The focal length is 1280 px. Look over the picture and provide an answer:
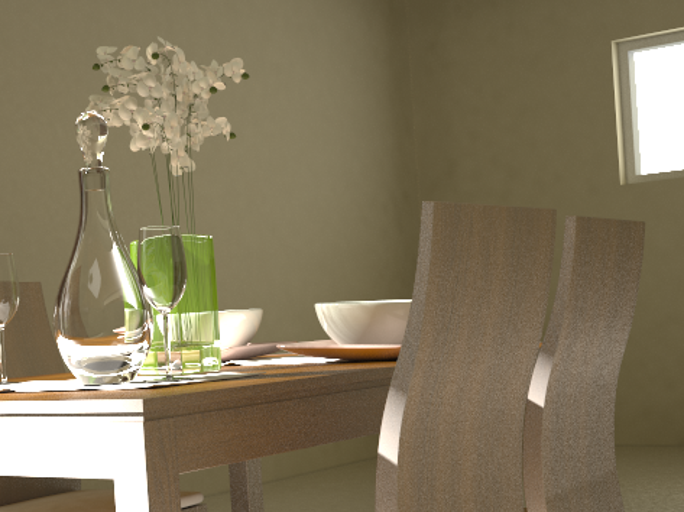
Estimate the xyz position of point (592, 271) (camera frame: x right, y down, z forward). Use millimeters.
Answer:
(425, 27, 2207)

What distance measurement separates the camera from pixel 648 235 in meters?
7.52

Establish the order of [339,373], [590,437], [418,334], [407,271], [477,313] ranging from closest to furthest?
[418,334] < [477,313] < [339,373] < [590,437] < [407,271]

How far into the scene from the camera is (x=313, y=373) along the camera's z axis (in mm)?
1981

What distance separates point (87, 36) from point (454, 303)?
4630 mm

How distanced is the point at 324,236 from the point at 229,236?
2.87ft

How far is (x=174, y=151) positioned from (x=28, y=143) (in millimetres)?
3580

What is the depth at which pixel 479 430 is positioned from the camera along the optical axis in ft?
6.08

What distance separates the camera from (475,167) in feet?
26.8

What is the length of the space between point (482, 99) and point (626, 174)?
1.05 meters

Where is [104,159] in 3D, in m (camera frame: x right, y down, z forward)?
(-1.12, -0.45, 6.04)

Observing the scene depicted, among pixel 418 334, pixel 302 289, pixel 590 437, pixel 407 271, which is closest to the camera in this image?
pixel 418 334

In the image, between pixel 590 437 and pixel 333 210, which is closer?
pixel 590 437

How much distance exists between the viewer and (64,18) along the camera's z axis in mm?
5899

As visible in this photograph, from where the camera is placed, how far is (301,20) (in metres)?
7.46

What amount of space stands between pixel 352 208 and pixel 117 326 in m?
5.84

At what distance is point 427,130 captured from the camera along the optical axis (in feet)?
27.4

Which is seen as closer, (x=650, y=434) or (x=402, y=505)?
(x=402, y=505)

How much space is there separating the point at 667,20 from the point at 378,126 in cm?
180

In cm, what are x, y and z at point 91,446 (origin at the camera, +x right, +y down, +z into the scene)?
(-32, 25, 164)

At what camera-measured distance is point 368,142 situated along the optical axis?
7941mm

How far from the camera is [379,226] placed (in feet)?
26.2

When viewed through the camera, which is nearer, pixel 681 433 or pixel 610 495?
pixel 610 495
